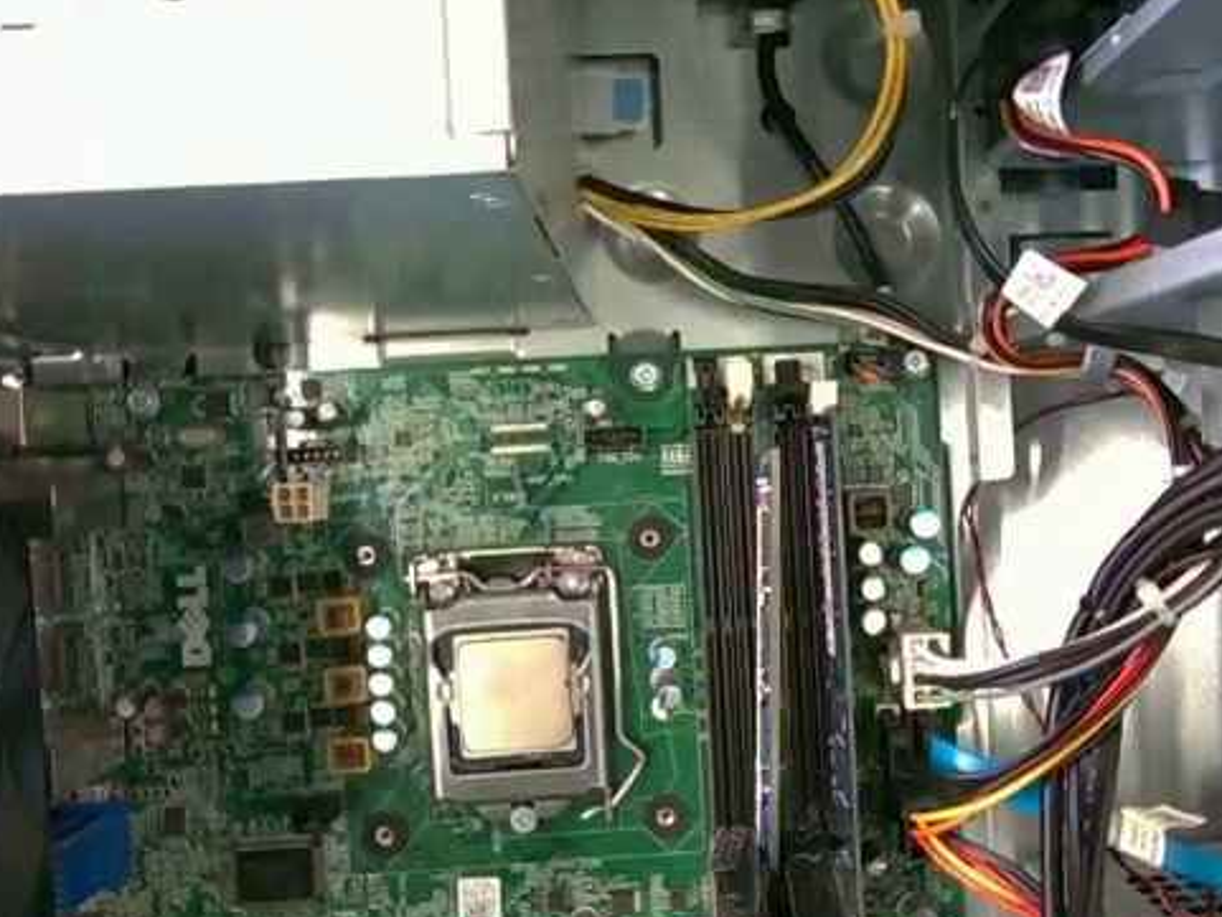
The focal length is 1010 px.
Operator: depth from camera for the green motherboard
(Unit: centimetres)
Robot: Estimated at 26.8 cm.
Operator: How about the processor socket, does it exceed 2.8 cm across?
Robot: Yes
Operator: Give me the direct distance from the green motherboard at pixel (410, 491) to the processor socket at pixel (509, 694). (Unit: centimetres)
Robot: Straight line: 6.0 cm.
